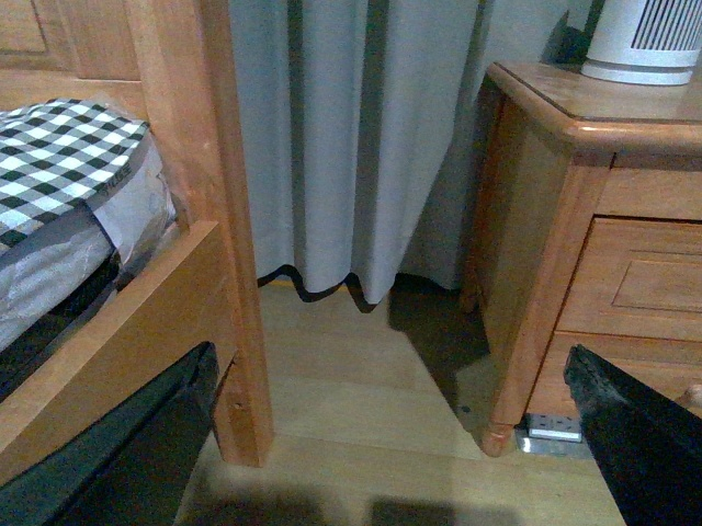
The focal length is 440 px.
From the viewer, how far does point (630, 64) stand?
1.775 ft

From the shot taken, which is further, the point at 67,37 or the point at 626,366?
the point at 626,366

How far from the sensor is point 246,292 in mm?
484

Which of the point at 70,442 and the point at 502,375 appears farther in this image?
the point at 502,375

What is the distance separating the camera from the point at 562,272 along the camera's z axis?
0.449 metres

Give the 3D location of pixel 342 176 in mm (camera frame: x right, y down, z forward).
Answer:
(-14, -166, 789)

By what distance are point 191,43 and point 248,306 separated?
0.273m

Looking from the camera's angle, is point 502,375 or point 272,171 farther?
point 272,171

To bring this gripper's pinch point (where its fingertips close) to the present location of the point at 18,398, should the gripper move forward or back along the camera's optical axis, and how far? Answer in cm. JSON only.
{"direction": "forward", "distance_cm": 11.8}

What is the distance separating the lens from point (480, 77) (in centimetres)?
71.6

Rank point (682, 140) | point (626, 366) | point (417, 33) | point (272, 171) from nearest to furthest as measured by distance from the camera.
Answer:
1. point (682, 140)
2. point (626, 366)
3. point (417, 33)
4. point (272, 171)

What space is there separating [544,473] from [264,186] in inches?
25.44

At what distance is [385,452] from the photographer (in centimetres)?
65.8

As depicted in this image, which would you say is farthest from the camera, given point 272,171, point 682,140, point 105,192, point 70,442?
point 272,171

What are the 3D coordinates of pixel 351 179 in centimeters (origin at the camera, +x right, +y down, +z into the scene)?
(0.2, -16.6, 80.9)

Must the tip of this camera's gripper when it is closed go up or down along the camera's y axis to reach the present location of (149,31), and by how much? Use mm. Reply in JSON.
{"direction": "up", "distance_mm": 197}

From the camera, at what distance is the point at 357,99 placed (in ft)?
2.406

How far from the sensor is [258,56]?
0.665 metres

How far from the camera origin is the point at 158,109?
0.352m

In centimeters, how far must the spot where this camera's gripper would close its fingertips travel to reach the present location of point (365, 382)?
69.3

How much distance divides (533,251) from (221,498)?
516 mm

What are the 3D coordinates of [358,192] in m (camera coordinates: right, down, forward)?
(0.014, -0.148, 0.843)

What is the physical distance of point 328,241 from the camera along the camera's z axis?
2.821 ft

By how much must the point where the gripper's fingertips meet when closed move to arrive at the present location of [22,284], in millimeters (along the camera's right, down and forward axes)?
(-197, -13, 147)

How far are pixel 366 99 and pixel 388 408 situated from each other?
519 mm

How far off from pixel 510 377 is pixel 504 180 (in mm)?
282

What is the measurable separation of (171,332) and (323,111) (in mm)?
494
